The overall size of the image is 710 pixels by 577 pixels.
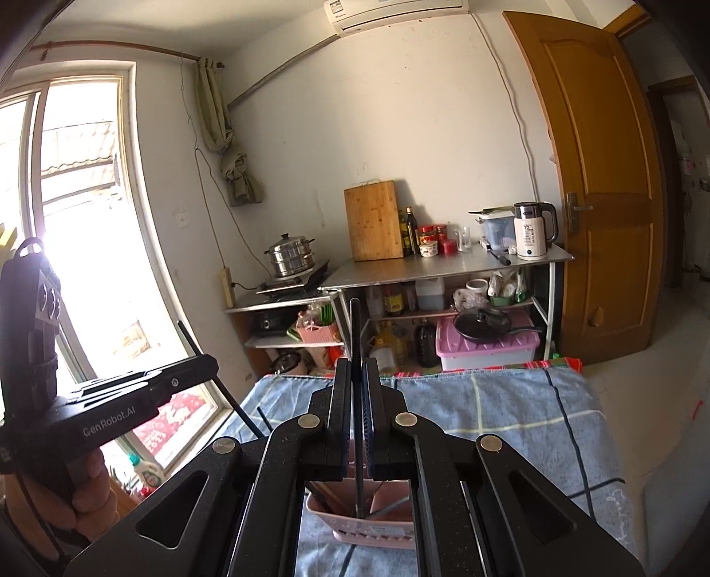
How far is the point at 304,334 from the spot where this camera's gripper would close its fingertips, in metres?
1.355

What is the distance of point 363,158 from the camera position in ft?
4.745

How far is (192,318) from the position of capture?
1.308m

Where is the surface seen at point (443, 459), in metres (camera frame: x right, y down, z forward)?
(0.024, 0.042, 0.060)

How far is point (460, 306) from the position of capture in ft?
4.688

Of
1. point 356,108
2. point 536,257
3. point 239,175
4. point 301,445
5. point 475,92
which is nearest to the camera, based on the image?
point 301,445

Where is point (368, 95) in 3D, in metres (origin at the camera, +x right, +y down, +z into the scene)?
(0.089, -1.184, 1.275)

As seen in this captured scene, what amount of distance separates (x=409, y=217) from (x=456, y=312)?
58.7 centimetres

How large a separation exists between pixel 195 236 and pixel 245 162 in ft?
2.104

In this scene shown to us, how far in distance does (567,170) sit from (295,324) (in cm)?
164.1

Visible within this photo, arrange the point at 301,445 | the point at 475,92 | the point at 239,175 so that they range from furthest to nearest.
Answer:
the point at 239,175
the point at 475,92
the point at 301,445

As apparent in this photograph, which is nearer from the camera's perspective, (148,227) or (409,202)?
(148,227)

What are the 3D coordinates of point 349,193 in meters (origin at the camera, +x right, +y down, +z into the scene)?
(-0.020, -0.613, 1.529)

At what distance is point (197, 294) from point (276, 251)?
51.2 cm

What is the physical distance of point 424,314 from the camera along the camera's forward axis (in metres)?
1.524

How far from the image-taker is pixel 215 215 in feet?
4.812

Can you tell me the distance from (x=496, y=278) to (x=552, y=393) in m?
1.053

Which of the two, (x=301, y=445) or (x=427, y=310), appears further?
(x=427, y=310)

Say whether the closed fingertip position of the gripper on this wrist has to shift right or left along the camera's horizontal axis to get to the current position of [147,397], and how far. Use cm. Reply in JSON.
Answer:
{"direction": "left", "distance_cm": 10.2}

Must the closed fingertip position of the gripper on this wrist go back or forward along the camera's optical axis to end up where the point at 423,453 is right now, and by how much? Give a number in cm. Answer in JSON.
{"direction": "back", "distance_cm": 6.6}

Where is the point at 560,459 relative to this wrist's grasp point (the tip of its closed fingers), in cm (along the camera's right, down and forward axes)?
(31.2, 20.7, 13.7)

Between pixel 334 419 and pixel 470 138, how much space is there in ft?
5.256

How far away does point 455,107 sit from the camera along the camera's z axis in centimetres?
116.7

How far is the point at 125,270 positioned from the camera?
2213 mm

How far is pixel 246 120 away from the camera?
149.8 cm

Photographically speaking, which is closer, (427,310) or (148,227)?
(148,227)

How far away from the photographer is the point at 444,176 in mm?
1355
